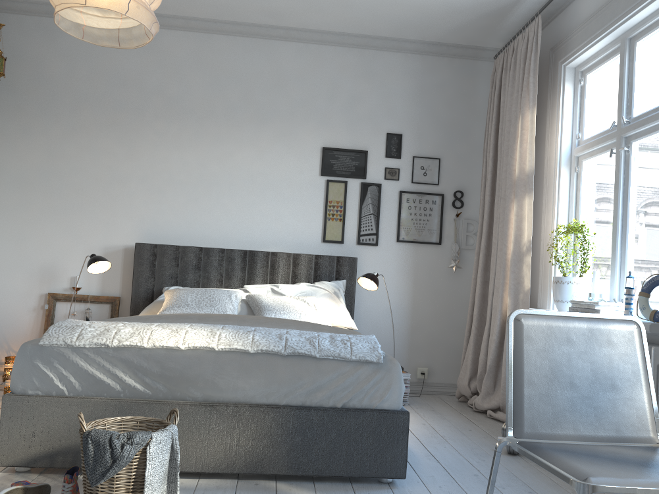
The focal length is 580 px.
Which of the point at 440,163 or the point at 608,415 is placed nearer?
the point at 608,415

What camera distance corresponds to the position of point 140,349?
7.85 feet

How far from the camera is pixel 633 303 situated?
3119 millimetres

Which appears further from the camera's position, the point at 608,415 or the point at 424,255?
the point at 424,255

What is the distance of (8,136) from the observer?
4486 mm

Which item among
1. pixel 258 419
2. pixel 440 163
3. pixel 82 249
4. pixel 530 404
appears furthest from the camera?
pixel 440 163

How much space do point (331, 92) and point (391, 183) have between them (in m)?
0.88

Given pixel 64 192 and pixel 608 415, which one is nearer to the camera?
pixel 608 415

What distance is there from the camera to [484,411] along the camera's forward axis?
403 cm

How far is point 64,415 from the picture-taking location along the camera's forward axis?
2.32 meters

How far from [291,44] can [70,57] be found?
5.65 ft

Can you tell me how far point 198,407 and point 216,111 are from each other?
2.88 meters

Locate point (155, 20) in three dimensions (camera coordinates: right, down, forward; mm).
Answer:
(-541, -704, 1835)

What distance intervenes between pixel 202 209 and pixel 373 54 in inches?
73.5

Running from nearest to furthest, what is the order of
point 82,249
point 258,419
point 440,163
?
point 258,419 < point 82,249 < point 440,163

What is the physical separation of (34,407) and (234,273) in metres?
2.20

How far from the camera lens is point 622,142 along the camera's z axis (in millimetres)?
3261

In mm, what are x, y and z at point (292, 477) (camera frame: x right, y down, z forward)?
(-157, 983, 2467)

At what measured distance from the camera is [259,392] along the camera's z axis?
2370 mm

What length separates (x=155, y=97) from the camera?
4.60m

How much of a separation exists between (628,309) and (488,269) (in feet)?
4.95

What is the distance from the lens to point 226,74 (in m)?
4.66

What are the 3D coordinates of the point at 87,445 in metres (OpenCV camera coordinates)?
(-0.78, 0.64, 1.87)
